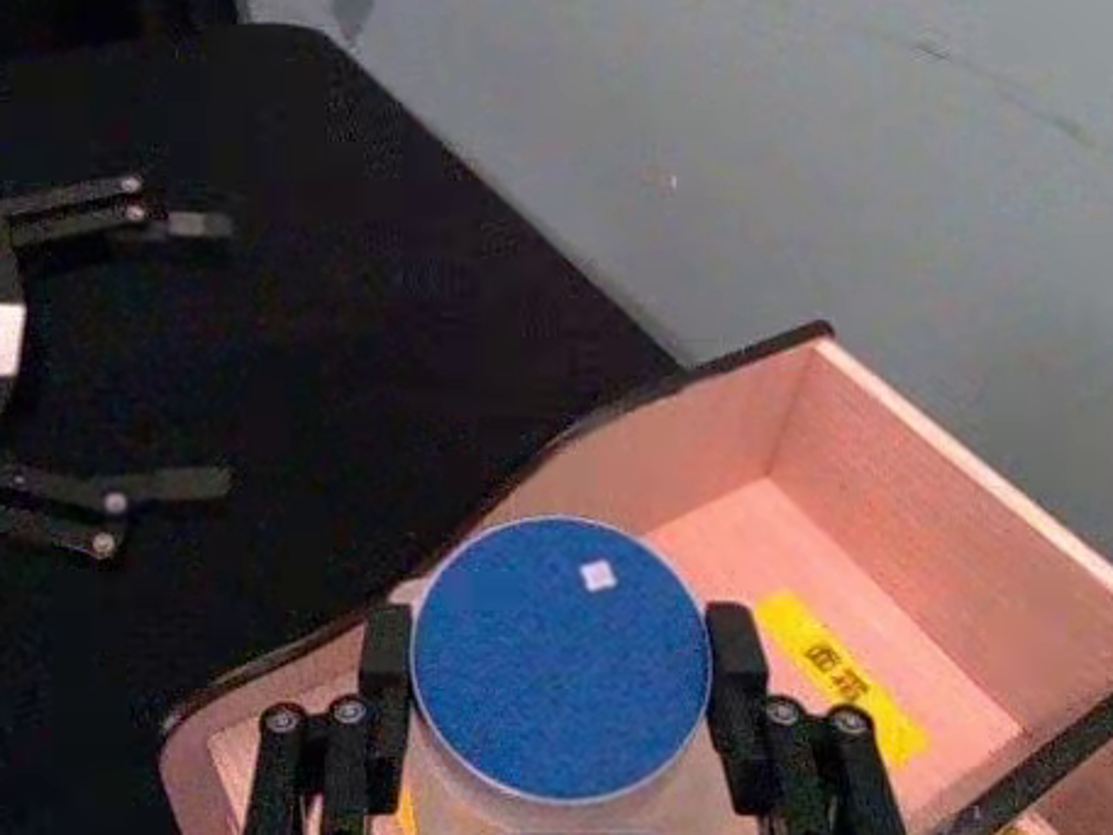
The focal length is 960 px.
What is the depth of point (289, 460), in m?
0.393
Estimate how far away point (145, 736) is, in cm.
30.0
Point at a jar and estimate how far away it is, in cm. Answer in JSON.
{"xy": [557, 662], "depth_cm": 14.9}
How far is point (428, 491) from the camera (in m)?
0.387
